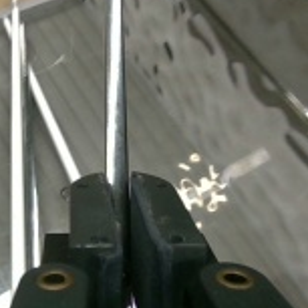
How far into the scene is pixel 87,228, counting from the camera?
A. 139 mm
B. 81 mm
B.
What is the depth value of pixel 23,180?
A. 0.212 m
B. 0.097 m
A.
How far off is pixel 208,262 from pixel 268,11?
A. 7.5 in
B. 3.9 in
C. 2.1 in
A.
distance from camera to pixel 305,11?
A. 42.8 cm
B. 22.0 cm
B.
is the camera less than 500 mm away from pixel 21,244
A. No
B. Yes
B.
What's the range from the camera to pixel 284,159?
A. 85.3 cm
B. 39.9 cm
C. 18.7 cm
C.
